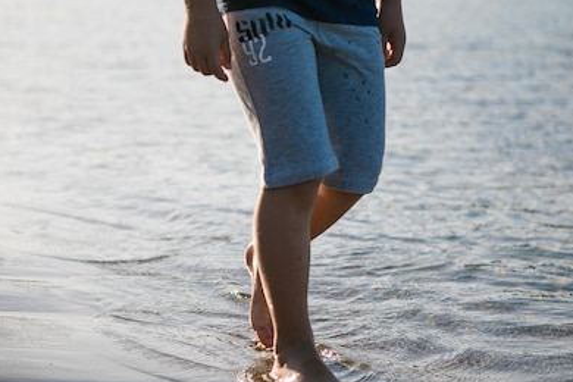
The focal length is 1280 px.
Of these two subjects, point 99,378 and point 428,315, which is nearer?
point 99,378

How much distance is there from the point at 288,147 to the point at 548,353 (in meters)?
1.36

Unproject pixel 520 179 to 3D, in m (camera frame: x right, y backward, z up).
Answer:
(1.52, -8.29, 0.07)

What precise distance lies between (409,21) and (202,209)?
2154cm

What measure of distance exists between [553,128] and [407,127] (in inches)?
52.0

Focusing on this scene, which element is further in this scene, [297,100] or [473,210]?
[473,210]

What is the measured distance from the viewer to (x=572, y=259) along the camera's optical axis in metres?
5.94

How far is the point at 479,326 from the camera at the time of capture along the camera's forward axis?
15.3ft

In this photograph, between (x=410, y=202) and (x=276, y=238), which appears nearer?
(x=276, y=238)

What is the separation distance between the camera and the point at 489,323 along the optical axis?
15.5 ft

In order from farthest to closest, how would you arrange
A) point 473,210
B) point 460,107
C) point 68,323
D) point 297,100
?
1. point 460,107
2. point 473,210
3. point 68,323
4. point 297,100

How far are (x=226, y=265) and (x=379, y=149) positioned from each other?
1.76 meters

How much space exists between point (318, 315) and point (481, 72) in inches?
473

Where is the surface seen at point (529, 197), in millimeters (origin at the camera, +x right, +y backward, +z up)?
(1450, -7624, -39)

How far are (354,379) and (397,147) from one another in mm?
5706

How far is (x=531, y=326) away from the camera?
469 cm

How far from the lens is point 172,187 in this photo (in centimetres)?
736

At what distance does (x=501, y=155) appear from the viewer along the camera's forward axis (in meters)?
9.44

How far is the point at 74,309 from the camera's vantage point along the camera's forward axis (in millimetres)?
4544

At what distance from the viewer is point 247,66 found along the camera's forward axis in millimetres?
3621

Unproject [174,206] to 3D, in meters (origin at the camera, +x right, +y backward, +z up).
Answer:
(-0.60, -6.80, -0.08)

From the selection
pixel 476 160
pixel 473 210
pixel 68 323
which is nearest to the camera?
pixel 68 323

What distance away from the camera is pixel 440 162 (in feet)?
29.3
